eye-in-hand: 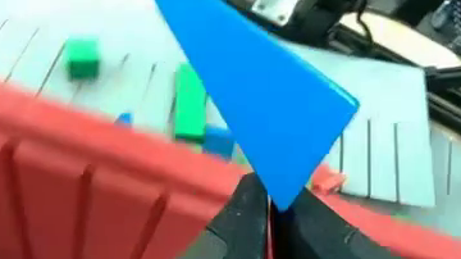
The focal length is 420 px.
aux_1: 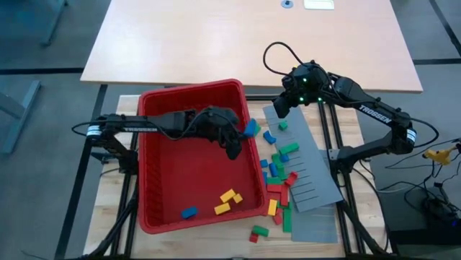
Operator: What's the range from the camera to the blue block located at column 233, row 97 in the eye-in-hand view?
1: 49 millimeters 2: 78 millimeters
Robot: 2
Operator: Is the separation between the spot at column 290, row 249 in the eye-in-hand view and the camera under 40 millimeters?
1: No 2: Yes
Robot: 1
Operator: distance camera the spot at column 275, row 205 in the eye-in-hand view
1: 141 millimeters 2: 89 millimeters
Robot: 2
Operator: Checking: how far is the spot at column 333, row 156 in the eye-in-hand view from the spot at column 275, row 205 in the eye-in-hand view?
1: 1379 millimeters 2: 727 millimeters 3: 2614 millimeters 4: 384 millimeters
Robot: 4
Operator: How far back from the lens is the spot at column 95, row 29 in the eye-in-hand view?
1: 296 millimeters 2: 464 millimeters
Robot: 2
